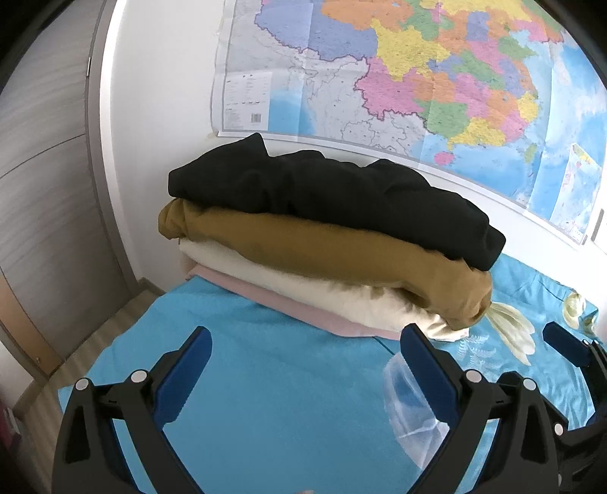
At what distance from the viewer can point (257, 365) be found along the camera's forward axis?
0.213 metres

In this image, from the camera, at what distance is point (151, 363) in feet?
0.649

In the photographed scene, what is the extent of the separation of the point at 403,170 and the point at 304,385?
25.5 cm

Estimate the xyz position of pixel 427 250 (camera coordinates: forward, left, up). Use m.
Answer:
(0.207, -0.118, 0.009)

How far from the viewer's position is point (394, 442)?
0.148m

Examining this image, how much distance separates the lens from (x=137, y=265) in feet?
4.075

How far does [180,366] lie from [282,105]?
48.1 centimetres

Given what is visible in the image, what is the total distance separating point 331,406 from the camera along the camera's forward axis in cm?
18.1

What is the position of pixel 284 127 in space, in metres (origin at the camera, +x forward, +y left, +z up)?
(0.428, 0.045, 0.272)

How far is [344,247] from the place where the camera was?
8.39 inches

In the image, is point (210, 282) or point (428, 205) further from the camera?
point (210, 282)

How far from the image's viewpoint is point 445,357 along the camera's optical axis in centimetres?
8.5

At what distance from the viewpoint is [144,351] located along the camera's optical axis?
0.208 meters

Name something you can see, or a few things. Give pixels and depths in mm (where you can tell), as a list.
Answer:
- mustard-brown folded garment [322,251]: 216 mm
- grey wood-grain wardrobe door [41,190]
- bulky black garment [334,201]: 210 mm
- cream-white folded cloth [303,293]: 234 mm

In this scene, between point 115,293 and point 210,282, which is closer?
point 210,282

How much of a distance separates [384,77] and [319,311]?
1.267ft

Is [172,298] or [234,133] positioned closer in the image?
[172,298]

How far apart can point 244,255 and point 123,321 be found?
148.3 cm
